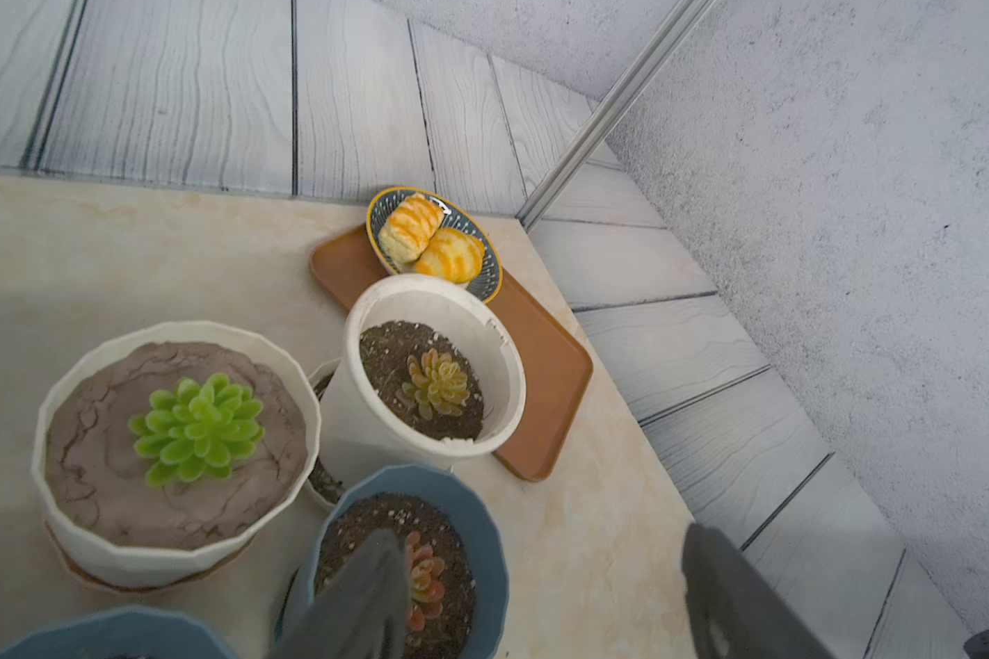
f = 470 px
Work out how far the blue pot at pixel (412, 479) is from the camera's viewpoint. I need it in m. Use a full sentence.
The scene depth at the blue pot at pixel (412, 479) is 0.349 m.
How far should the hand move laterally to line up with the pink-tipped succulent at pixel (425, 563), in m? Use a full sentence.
Centering the tool tip on the pink-tipped succulent at pixel (425, 563) calls for a sideways translation of 0.074 m left.
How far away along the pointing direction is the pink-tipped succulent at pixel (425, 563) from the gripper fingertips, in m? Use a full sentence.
The forward distance from the fingertips along the gripper's pointing direction to the pink-tipped succulent at pixel (425, 563) is 0.144 m.
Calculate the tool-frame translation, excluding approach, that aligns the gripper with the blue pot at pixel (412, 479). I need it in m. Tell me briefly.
You'd move 0.089 m left and 0.196 m down.
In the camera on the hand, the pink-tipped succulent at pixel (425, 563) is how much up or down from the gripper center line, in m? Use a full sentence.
According to the wrist camera, the pink-tipped succulent at pixel (425, 563) sits relative to the claw's center line at 0.226 m down.
